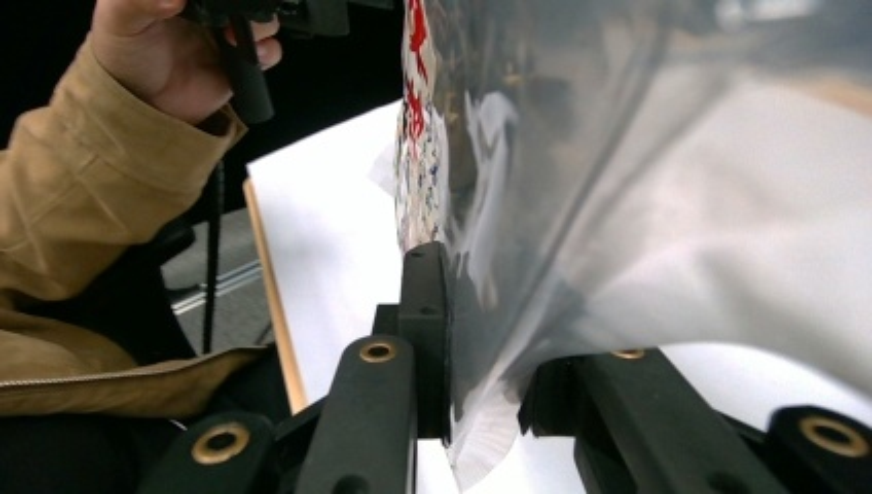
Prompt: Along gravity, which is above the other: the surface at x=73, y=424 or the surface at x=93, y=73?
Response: surface at x=93, y=73

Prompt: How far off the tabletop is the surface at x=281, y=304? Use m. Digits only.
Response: 0.00

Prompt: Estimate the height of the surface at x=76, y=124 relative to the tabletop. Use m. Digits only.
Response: 0.17

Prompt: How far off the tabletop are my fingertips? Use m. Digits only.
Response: 0.18

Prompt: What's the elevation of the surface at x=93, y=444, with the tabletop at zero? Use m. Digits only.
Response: 0.02

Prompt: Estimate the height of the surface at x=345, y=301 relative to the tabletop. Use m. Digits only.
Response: 0.00

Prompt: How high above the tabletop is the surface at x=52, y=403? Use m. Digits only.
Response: 0.04

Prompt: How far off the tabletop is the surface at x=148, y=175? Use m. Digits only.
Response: 0.12

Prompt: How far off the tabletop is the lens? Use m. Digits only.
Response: 0.27

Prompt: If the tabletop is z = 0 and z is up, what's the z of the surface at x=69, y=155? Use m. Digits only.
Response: 0.15

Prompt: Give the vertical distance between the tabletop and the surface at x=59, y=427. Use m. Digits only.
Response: 0.03

